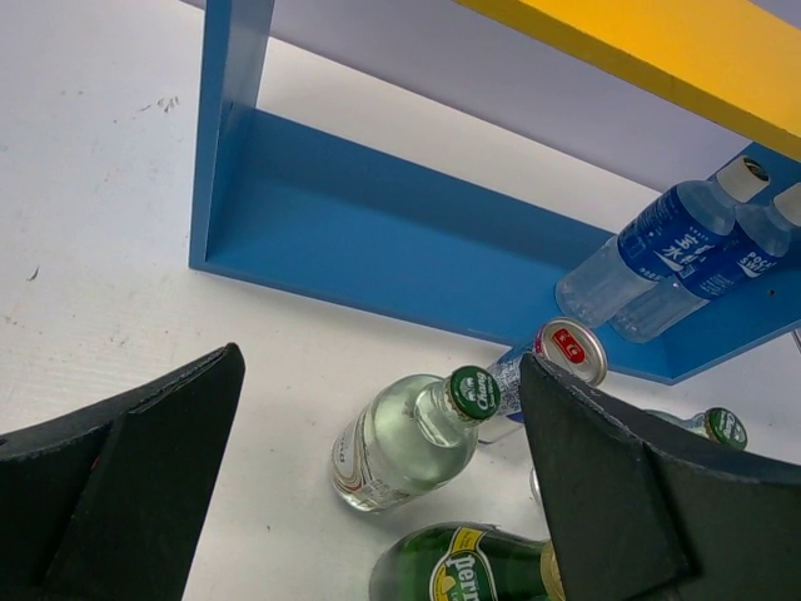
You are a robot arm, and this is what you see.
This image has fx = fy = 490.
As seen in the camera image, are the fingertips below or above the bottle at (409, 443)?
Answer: Above
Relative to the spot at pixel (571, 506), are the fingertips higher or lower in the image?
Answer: Higher
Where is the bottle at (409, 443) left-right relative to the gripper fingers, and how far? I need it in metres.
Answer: Right 0.011 metres
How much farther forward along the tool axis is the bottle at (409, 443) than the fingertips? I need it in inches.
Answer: 0.9 inches
